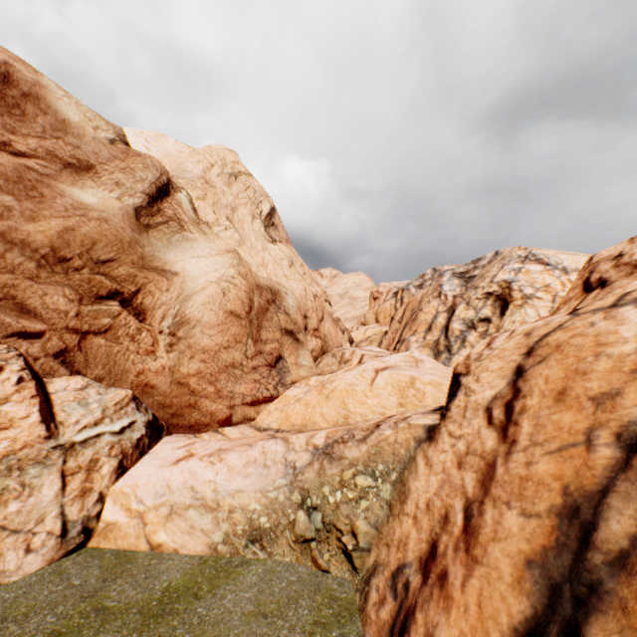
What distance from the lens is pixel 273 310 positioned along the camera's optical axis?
15.0 meters

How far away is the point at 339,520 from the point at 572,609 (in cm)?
521

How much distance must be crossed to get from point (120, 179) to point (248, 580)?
495 inches

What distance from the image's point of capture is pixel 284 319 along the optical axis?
50.1 ft

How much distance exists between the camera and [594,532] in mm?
3059

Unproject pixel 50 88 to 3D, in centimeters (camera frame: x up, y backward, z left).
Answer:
(779, -1077, 907)

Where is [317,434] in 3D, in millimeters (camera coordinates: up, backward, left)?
(-3194, -8773, 41)

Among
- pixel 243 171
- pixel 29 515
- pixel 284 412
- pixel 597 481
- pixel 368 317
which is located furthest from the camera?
pixel 368 317

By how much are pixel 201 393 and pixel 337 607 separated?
7.61 meters

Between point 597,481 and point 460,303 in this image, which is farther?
point 460,303

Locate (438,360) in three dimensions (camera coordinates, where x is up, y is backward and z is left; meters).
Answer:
(-3.09, -23.25, -8.76)

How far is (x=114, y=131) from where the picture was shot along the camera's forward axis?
1217cm

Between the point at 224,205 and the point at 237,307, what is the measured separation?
10426 millimetres

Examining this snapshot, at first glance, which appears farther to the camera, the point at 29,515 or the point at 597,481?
the point at 29,515

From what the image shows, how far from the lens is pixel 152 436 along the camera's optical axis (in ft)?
33.8

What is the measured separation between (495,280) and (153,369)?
22414mm

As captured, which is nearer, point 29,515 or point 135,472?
point 29,515

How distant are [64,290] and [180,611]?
8.76 metres

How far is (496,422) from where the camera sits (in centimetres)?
566

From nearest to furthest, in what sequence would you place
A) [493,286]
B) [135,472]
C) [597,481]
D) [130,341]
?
[597,481] < [135,472] < [130,341] < [493,286]

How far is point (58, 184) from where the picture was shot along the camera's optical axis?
10195mm

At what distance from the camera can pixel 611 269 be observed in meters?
7.61

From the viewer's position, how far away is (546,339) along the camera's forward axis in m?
5.81
